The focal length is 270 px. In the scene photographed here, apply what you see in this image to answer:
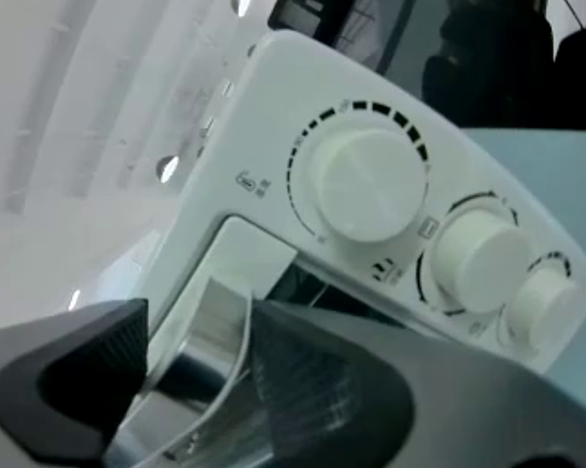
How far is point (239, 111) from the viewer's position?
0.280 feet

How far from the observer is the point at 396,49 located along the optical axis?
0.570 metres

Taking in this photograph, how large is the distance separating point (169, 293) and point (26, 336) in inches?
2.42

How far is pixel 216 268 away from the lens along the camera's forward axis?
118 millimetres

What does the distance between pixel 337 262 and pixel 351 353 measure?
0.162 ft

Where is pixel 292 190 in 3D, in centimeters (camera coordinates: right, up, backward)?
(0.0, 1.5, -9.7)

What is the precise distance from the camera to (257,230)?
10.5 centimetres

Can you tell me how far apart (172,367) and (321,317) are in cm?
5.5

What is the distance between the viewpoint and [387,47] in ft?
1.879

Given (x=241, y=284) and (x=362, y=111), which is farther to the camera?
(x=241, y=284)

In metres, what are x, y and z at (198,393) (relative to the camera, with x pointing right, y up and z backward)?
(-0.030, -0.058, -0.091)

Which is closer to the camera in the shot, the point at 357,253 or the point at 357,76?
the point at 357,76

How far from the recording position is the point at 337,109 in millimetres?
88

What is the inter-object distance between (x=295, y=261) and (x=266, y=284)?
0.63 inches

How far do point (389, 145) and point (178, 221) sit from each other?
0.283 ft

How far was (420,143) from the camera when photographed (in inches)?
3.78

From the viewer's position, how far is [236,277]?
12.1cm

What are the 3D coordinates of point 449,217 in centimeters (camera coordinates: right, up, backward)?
(6.0, 0.4, -10.6)

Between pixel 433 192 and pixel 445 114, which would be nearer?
pixel 433 192

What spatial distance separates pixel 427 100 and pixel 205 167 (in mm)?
667

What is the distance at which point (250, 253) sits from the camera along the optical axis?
11.7cm

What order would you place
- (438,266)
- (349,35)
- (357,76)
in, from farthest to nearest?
(349,35) → (438,266) → (357,76)

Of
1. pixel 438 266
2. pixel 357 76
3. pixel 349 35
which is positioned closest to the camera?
pixel 357 76
